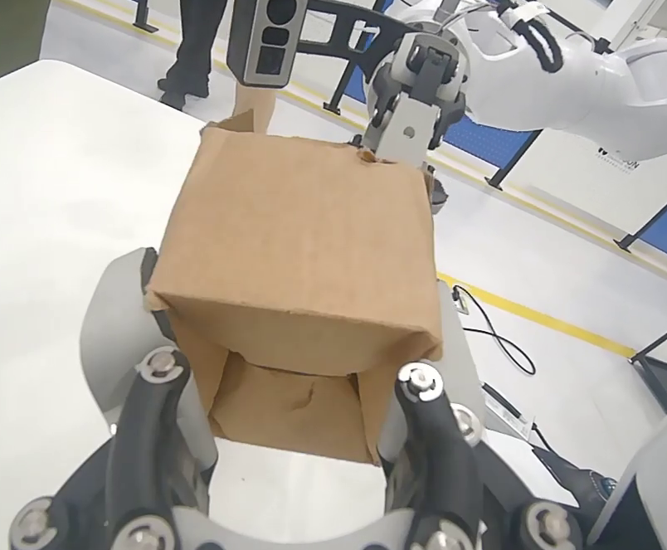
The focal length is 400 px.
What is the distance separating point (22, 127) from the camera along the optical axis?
14.90 inches

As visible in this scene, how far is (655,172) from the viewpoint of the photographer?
340.7cm

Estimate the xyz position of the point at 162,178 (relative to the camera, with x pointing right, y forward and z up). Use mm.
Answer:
(-192, 432, 109)

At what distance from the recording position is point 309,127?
2607 millimetres

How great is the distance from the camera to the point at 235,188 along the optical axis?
12.3 centimetres

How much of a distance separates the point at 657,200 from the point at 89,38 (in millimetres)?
4489

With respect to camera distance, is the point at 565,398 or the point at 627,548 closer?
the point at 627,548

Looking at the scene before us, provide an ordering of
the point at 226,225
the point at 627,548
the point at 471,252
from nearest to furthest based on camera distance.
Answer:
1. the point at 226,225
2. the point at 627,548
3. the point at 471,252

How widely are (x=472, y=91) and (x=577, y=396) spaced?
5.875 ft

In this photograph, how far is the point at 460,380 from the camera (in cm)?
10.3

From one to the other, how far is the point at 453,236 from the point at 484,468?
2.390 metres

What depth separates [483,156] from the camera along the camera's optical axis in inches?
131.22

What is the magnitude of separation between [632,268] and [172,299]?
4064mm

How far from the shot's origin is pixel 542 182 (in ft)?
11.468

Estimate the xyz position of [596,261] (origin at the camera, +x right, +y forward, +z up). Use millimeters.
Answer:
(1963, 3087, 99)

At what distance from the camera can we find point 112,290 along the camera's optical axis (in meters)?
0.100

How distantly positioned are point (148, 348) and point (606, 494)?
36.57 inches

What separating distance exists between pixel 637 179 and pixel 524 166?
0.969 m

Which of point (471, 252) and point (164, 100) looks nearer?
point (164, 100)

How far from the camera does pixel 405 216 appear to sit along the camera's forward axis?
124 millimetres

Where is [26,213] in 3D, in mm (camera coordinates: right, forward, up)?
(-257, 307, 52)

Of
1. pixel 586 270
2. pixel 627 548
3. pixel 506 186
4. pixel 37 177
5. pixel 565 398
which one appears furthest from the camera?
pixel 506 186

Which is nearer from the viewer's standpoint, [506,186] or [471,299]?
[471,299]
